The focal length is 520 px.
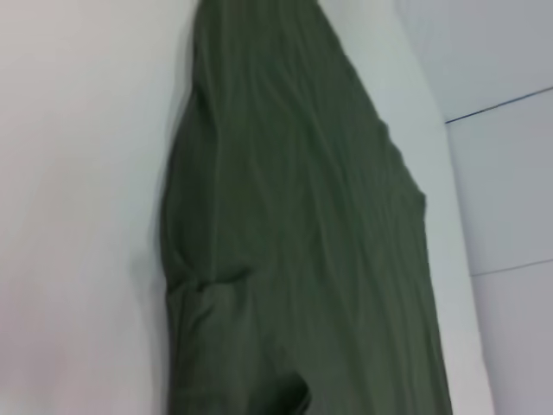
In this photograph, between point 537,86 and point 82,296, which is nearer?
point 82,296

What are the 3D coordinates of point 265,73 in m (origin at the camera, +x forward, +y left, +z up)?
(0.391, 0.004, 0.102)

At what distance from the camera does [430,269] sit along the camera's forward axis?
720 millimetres

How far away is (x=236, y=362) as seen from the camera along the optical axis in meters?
0.257

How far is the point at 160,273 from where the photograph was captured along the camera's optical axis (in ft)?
0.787

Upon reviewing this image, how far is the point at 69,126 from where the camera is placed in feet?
0.703

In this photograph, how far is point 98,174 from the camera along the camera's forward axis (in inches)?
8.71

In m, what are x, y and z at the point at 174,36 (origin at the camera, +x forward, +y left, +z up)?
(0.302, 0.055, 0.099)

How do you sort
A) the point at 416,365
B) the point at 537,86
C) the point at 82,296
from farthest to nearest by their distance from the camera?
the point at 537,86 → the point at 416,365 → the point at 82,296

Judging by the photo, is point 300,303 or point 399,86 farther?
point 399,86

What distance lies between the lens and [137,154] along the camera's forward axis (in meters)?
0.247

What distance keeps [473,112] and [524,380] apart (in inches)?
22.88

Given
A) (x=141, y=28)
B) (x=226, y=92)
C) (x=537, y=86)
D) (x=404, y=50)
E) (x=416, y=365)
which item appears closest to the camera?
(x=141, y=28)

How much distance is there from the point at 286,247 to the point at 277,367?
0.082 meters

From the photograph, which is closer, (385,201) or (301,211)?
(301,211)

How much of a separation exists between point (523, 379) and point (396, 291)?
0.512 m

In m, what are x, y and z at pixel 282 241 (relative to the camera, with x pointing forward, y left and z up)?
(0.349, -0.008, -0.020)

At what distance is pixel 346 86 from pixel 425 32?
557 mm

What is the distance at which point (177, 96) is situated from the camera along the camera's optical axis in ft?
0.949

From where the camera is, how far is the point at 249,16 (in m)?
0.388

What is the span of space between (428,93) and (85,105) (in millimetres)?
964

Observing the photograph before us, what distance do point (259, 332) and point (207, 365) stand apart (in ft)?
0.216

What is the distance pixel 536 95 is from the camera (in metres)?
1.116
